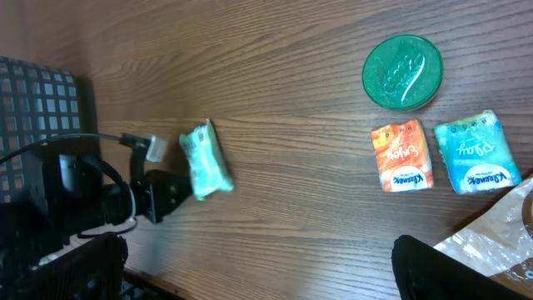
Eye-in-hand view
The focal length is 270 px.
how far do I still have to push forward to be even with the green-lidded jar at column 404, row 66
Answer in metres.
0.174 metres
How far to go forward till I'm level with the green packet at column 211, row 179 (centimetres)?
31.5 centimetres
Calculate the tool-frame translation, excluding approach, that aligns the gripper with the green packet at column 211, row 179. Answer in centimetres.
8.8 centimetres left and 16.2 centimetres down
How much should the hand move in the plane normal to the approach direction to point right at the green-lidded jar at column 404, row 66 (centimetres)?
12.2 centimetres right and 3.9 centimetres up
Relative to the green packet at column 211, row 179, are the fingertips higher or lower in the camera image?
lower
